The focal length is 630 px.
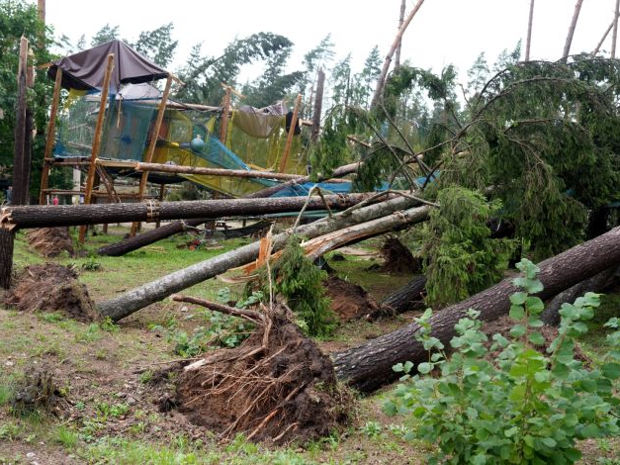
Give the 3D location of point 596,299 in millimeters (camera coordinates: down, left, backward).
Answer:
(316, -1359, -3017)

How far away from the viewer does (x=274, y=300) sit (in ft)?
20.8

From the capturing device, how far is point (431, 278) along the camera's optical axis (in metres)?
6.97

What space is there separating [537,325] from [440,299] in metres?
4.05

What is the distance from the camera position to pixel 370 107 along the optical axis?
9.82 meters

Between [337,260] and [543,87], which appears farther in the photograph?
[337,260]

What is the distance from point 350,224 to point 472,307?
3290mm

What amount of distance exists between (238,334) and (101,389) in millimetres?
1299

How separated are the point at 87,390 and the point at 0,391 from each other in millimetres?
608

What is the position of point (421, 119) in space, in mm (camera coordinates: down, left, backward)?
(-2688, -2652, -15081)

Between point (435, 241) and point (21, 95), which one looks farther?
point (21, 95)

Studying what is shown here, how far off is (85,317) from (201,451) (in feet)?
10.1

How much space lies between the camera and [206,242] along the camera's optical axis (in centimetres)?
1486

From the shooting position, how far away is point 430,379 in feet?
10.4

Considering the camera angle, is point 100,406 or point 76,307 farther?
point 76,307

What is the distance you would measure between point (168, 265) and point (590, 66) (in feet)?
25.0

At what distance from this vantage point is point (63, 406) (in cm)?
419

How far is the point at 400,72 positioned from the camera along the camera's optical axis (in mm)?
9510

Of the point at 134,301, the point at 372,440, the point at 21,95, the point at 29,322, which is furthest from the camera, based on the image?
the point at 21,95

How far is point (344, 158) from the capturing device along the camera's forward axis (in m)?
8.89

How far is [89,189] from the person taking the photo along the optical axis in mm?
13506

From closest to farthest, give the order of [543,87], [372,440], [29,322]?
1. [372,440]
2. [29,322]
3. [543,87]

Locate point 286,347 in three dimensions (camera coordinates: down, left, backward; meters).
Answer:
(0.87, 0.18, -4.77)
